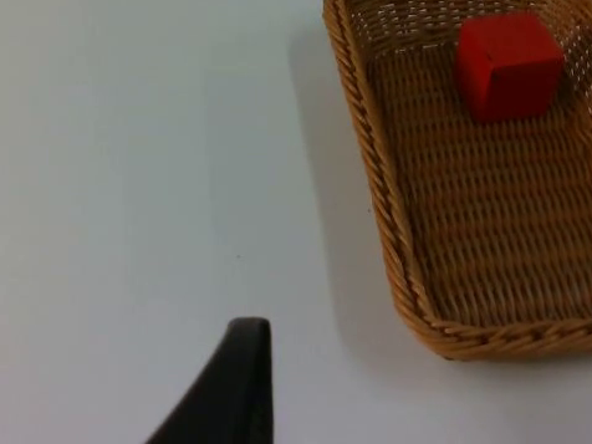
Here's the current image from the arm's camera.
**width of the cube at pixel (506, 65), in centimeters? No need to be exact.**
To grasp the cube at pixel (506, 65), the gripper must open about 7 centimeters.

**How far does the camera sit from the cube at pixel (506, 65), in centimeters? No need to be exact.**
The distance from the camera to the cube at pixel (506, 65) is 47 centimeters.

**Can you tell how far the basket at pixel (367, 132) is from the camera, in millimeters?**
The distance between the lens and the basket at pixel (367, 132) is 446 millimeters.

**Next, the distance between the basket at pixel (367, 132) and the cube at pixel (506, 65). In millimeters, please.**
As the crow flies, the basket at pixel (367, 132) to the cube at pixel (506, 65) is 102 millimeters.

